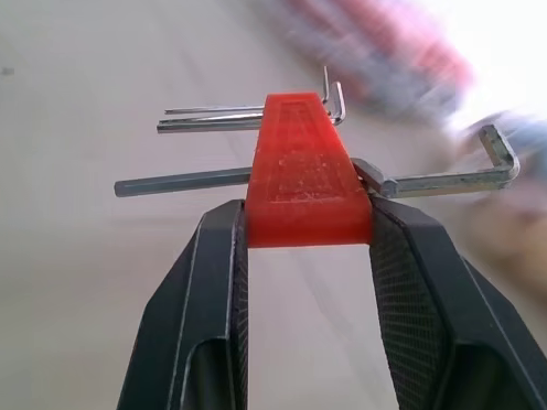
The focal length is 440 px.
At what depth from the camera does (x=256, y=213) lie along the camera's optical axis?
9.3 centimetres

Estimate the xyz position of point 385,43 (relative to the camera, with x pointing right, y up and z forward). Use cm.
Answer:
(10.4, 15.1, 41.2)

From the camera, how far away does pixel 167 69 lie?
0.273 m

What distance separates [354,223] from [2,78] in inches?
6.86

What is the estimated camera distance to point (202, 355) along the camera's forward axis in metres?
0.060

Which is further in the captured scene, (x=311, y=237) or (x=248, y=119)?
(x=248, y=119)

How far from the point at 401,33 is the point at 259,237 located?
39.5 cm

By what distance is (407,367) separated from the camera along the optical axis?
7.3cm

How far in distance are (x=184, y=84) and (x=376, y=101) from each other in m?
0.225

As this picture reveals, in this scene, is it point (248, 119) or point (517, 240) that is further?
point (517, 240)

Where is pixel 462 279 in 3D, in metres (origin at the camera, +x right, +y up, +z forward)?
(0.028, -0.011, 0.068)

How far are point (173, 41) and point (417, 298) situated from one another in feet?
0.934

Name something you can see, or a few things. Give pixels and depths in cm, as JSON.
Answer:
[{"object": "hex key holder", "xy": [309, 173], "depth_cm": 10.4}]

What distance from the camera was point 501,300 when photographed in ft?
0.216

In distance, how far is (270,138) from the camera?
4.60 inches

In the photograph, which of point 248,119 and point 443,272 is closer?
point 443,272

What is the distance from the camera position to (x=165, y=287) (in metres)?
0.067

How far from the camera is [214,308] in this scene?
0.063 meters
